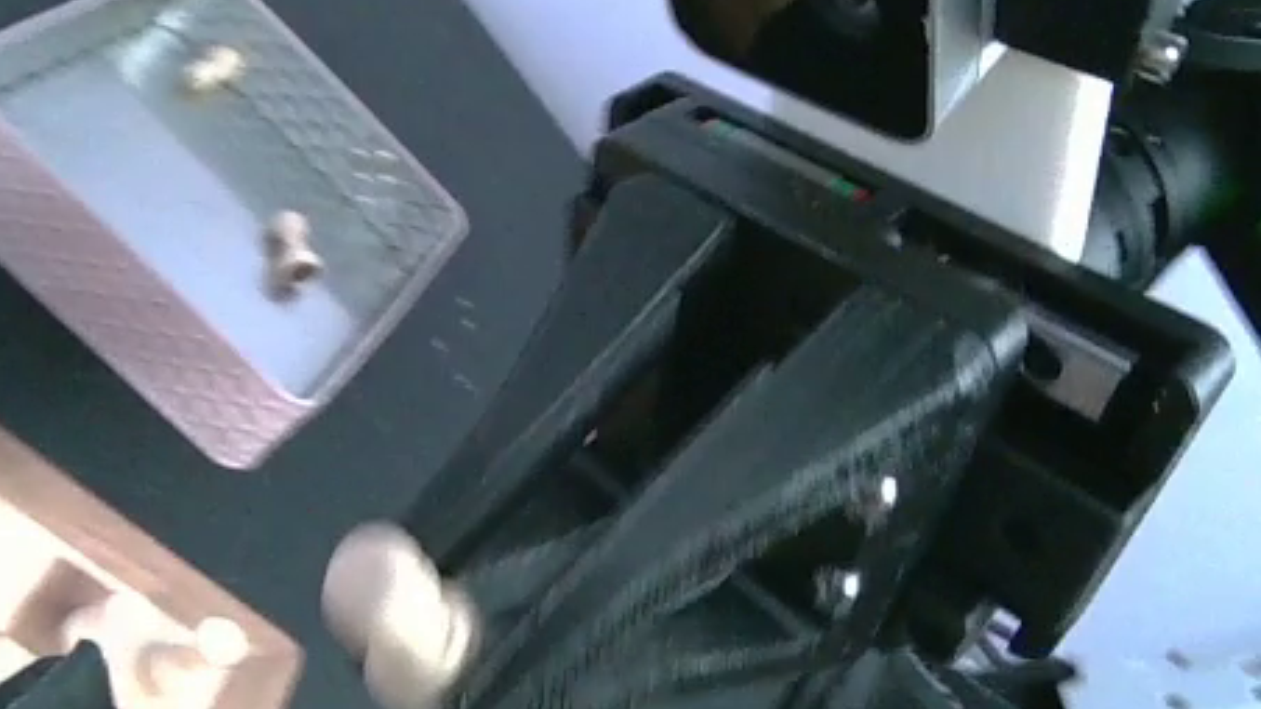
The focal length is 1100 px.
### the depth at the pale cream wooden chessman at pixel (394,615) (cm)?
Approx. 12.2 cm

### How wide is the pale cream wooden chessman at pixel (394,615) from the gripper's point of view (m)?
Approx. 0.013 m

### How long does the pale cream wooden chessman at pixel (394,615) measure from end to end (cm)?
Approx. 2.1 cm

